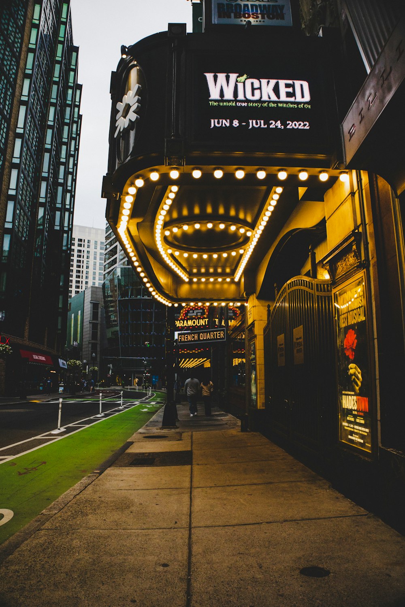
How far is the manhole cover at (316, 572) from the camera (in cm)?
297.7
